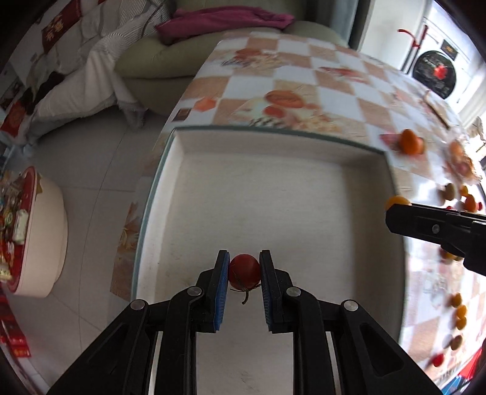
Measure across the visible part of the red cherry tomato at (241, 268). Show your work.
Physical size ≈ 2.4 cm
Edges: (234, 257), (254, 289)
Apparent size = √((254 - 234)² + (289 - 257)²) = 38 px
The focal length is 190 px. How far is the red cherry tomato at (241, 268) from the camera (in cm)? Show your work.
Depth = focal length × physical size / apparent size = 190 × 2.4 / 38 = 12.0 cm
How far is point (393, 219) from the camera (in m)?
0.091
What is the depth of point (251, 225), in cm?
15.4
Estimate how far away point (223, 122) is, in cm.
19.9
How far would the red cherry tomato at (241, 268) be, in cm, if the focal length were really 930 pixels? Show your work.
Depth = focal length × physical size / apparent size = 930 × 2.4 / 38 = 58.7 cm
